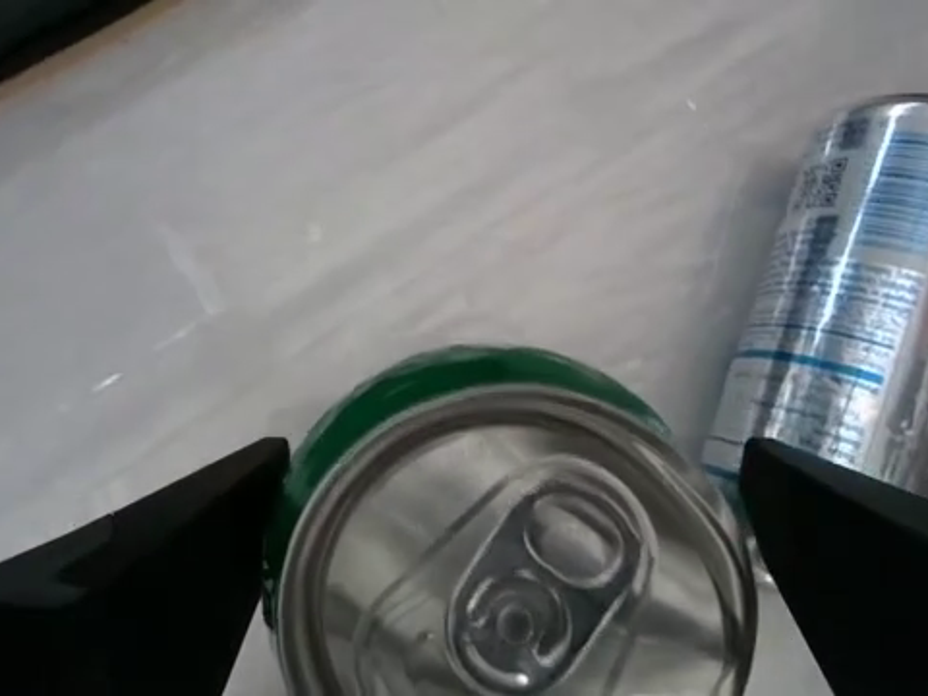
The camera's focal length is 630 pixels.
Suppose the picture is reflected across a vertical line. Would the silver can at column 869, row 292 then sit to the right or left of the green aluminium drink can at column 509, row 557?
left
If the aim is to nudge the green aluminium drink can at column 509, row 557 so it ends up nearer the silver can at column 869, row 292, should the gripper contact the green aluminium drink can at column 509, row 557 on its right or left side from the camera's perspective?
left
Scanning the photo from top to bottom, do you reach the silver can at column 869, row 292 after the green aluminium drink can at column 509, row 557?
no
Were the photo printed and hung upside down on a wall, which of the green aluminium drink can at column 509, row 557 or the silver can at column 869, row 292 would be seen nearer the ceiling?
the green aluminium drink can
